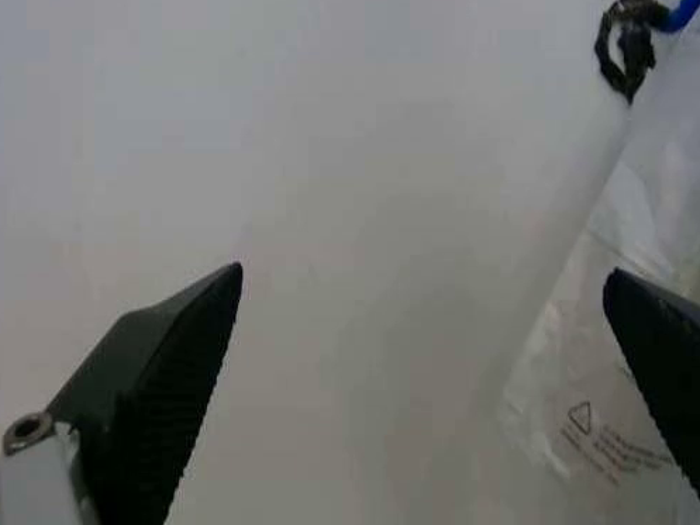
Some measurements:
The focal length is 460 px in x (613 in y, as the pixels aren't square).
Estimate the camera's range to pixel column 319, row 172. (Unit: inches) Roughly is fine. 17
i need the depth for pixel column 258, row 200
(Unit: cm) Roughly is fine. 43
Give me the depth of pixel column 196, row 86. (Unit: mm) 421
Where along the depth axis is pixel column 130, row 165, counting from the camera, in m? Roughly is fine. 0.44
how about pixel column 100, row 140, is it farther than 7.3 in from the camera yes
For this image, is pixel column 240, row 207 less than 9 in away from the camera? no
